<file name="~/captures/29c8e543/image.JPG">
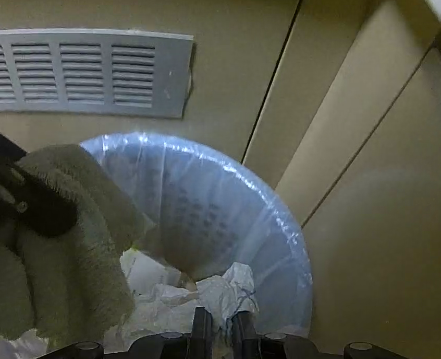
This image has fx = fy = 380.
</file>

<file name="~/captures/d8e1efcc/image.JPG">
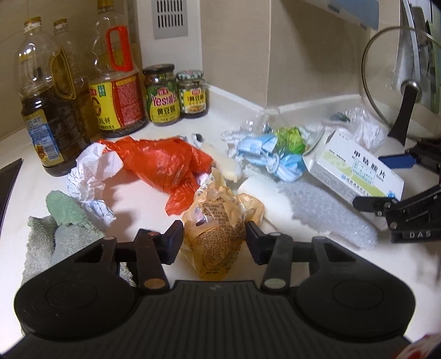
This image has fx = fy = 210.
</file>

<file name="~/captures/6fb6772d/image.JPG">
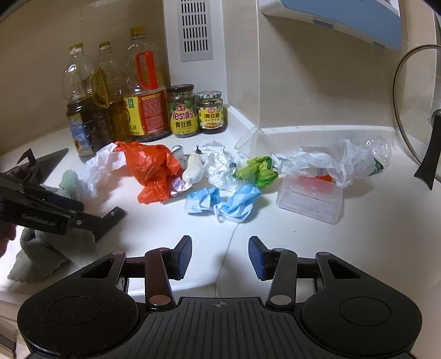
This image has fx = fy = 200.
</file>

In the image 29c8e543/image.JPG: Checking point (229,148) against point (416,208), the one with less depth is point (416,208).
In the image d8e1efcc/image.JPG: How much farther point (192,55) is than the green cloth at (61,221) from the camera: 0.275 m.
